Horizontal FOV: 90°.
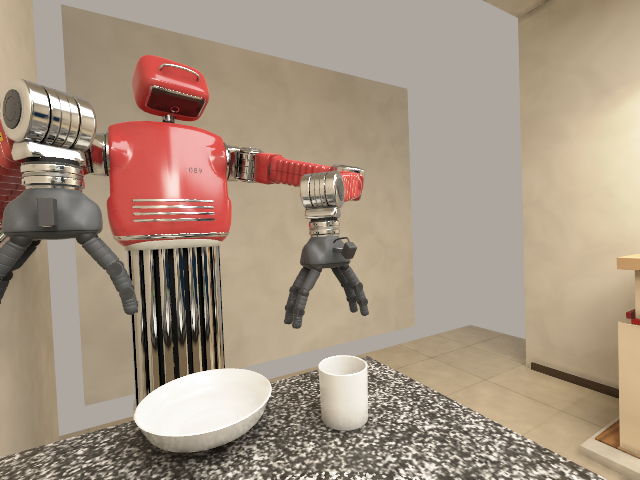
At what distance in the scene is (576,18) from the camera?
2380mm

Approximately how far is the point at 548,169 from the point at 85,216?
3.10m

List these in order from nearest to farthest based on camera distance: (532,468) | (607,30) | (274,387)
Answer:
1. (532,468)
2. (274,387)
3. (607,30)

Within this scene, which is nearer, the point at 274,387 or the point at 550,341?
the point at 274,387

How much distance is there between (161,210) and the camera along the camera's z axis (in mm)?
865

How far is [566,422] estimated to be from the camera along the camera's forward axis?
201.1cm

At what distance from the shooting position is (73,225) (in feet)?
1.24

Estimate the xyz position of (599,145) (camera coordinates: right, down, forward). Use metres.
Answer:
(1.994, -0.674, 2.297)

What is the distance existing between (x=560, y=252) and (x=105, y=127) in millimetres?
3698

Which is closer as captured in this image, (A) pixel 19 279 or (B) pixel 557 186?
(A) pixel 19 279

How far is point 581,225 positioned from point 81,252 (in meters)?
3.77

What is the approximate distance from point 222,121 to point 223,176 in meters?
2.22

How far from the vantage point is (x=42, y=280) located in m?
1.14

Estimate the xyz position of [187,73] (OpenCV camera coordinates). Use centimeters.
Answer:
(-37.5, -47.1, 91.1)

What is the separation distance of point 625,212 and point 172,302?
9.282 ft

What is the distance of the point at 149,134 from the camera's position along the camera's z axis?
890mm

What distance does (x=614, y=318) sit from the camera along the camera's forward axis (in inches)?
89.33

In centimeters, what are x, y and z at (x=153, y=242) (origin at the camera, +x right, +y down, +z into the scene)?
(-44.6, 0.7, 86.2)

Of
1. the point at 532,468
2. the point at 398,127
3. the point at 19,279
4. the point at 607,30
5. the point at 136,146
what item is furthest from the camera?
the point at 398,127

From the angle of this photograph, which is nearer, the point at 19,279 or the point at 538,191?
the point at 19,279

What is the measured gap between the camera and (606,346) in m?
2.32

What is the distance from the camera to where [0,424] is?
0.77 m

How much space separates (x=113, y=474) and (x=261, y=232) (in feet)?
8.88
